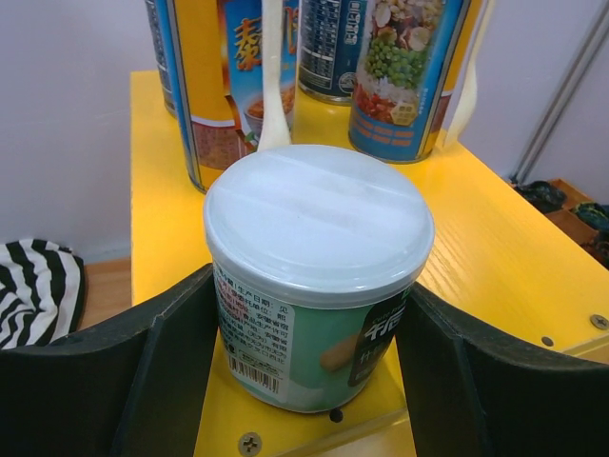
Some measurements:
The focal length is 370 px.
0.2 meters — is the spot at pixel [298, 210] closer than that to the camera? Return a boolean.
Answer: True
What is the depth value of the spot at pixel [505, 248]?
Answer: 0.21 meters
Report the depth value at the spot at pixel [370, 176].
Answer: 0.12 meters
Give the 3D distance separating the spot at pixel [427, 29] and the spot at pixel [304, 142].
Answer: 0.11 meters
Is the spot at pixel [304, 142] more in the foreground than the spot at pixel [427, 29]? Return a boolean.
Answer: False
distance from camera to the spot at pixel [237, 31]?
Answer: 0.16 meters
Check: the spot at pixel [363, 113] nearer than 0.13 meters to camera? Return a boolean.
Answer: False
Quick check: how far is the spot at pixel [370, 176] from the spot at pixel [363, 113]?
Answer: 0.15 meters
